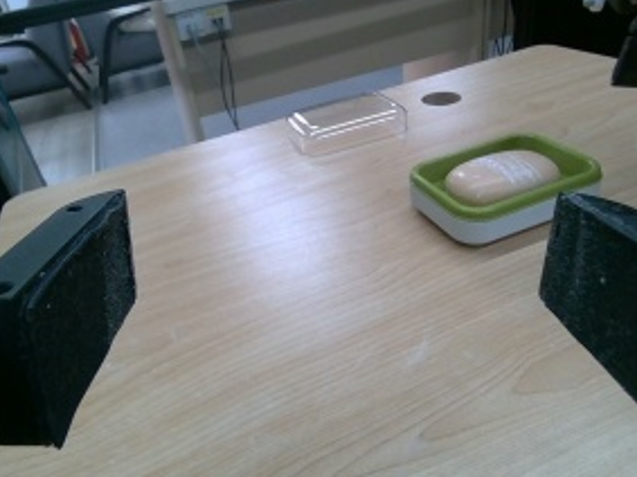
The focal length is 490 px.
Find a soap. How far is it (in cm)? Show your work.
Position in the image: (491, 178)
Opposite edges: (450, 191), (548, 159)
Apparent size = √((548 - 450)² + (191 - 159)²) = 103 px
Real size ≈ 8.5 cm
Depth = focal length · real size / apparent size = 490 · 8.5 / 103 = 40.4 cm
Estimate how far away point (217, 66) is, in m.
1.582
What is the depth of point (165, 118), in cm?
262.3
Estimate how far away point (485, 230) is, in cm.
35.4
